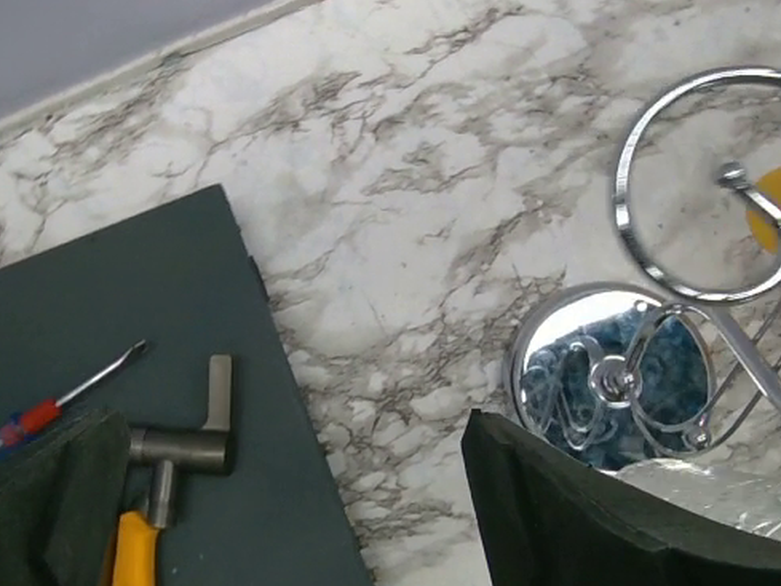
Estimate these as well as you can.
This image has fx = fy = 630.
Ignoring sideways offset, the screwdriver is ahead of the fingertips along the gripper's axis by 144 millimetres.
The horizontal offset in the image from the tool tip to the screwdriver is 191 millimetres to the left.
